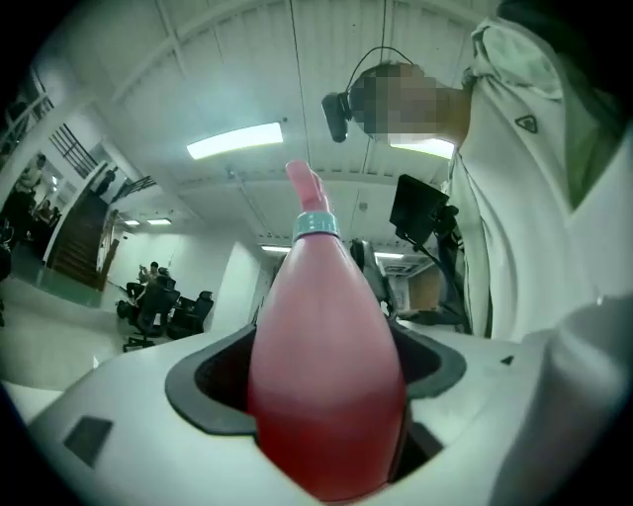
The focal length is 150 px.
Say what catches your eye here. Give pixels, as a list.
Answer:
- ceiling light [234, 139]
- teal collar [315, 226]

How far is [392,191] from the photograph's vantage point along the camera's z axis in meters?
1.90

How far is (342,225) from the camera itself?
2.81 metres
